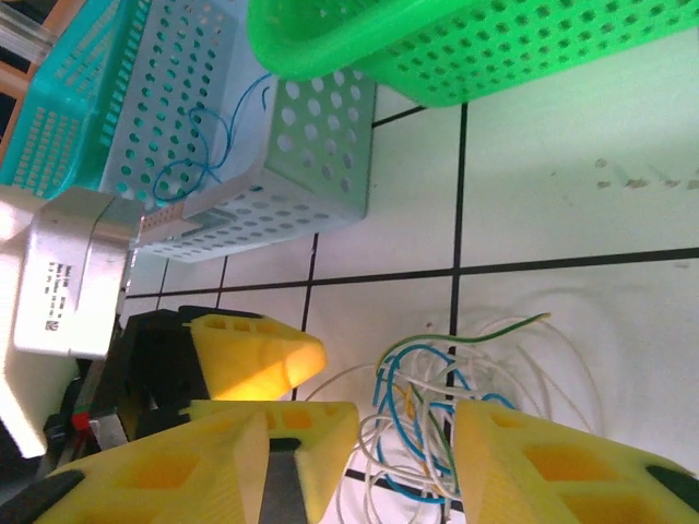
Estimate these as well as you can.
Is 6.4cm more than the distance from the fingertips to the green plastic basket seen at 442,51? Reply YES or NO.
NO
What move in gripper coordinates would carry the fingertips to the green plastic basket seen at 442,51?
right: 3.5cm, up: 7.3cm, forward: 12.5cm
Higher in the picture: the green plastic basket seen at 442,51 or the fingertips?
the green plastic basket seen at 442,51
